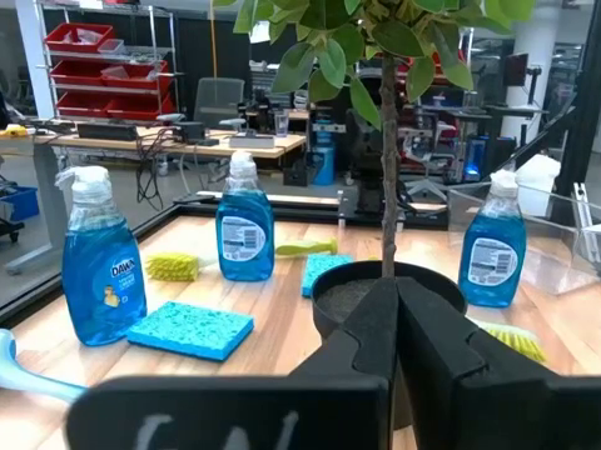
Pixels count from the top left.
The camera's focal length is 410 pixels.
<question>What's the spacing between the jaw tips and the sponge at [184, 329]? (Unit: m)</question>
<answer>0.348 m</answer>
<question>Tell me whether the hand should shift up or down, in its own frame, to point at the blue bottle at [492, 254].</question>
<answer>Down</answer>
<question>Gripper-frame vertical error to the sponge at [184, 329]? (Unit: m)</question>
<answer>0.172 m down</answer>
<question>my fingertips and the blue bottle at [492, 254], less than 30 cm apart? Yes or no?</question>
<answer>No</answer>
